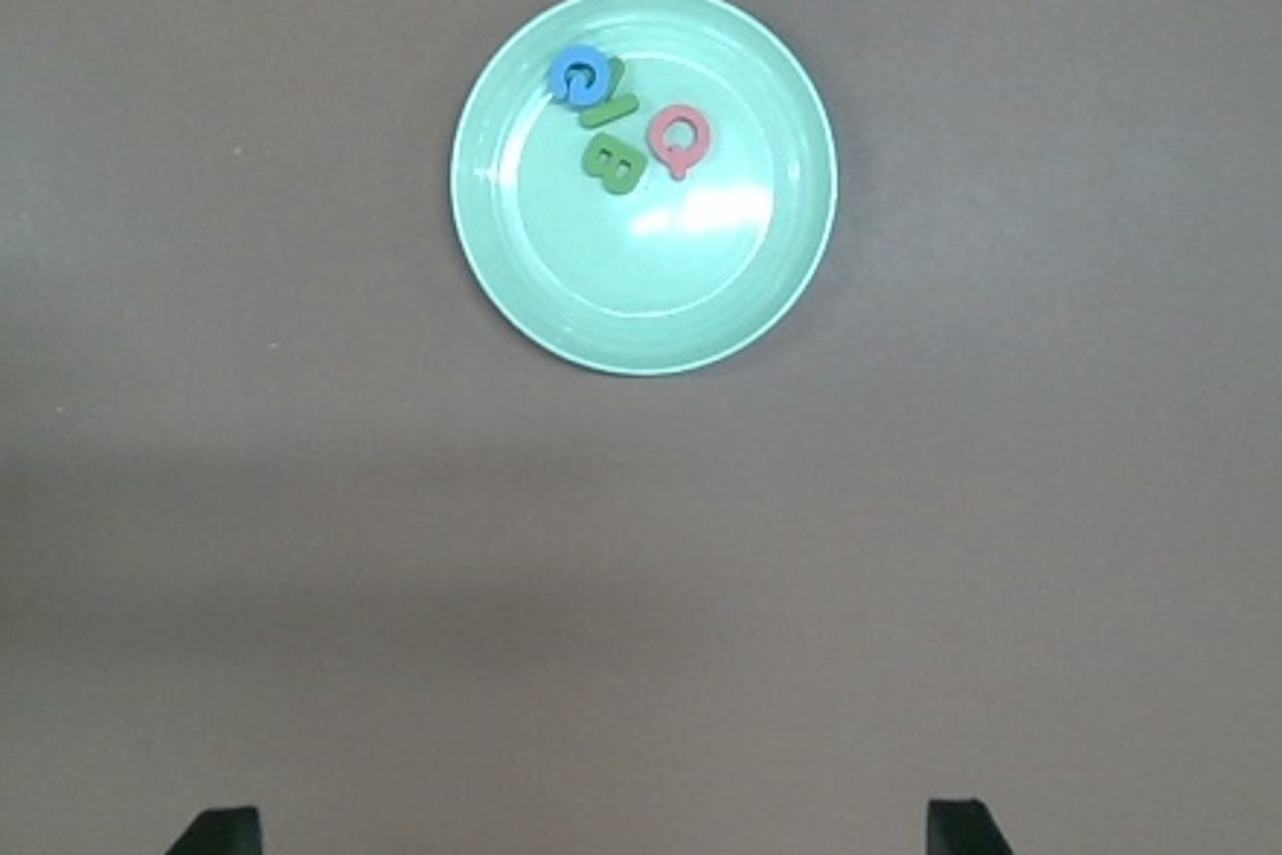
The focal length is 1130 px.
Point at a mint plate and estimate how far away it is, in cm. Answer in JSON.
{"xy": [664, 280], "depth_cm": 60.0}
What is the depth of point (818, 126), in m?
0.577
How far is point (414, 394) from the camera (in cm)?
61.0
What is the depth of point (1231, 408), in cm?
61.0
